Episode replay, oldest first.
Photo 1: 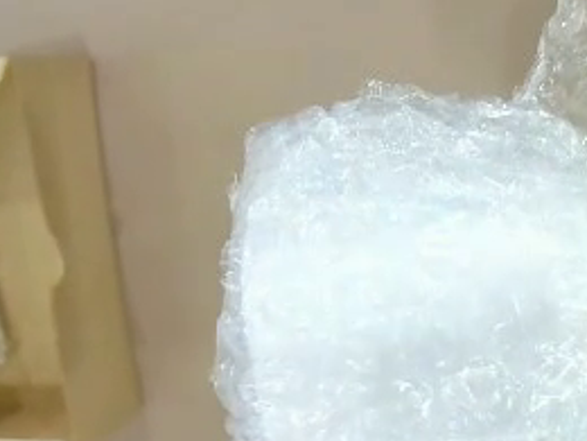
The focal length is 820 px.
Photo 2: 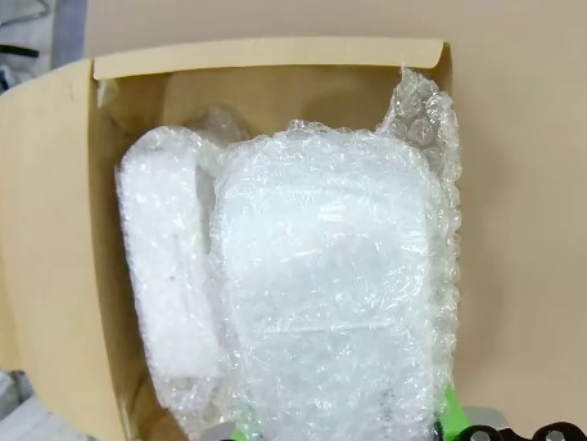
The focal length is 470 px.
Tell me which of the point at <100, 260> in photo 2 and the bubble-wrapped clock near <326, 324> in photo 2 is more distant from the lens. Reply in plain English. Ranking the point at <100, 260> in photo 2 and the bubble-wrapped clock near <326, 324> in photo 2 by depth, the farther comes out as the point at <100, 260> in photo 2.
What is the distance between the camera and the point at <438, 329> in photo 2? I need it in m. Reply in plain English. The range from the camera to the point at <438, 329> in photo 2 is 0.108 m.
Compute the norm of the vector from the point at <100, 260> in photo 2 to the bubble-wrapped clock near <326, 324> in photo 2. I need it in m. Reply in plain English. The estimated distance from the bubble-wrapped clock near <326, 324> in photo 2 to the point at <100, 260> in photo 2 is 0.187 m.
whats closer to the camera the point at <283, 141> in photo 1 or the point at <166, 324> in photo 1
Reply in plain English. Comparing how far the point at <283, 141> in photo 1 and the point at <166, 324> in photo 1 are from the camera, the nearer is the point at <283, 141> in photo 1.
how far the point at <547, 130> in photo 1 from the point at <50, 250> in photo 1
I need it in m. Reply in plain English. Straight-line distance, the point at <547, 130> in photo 1 to the point at <50, 250> in photo 1: 0.408 m.
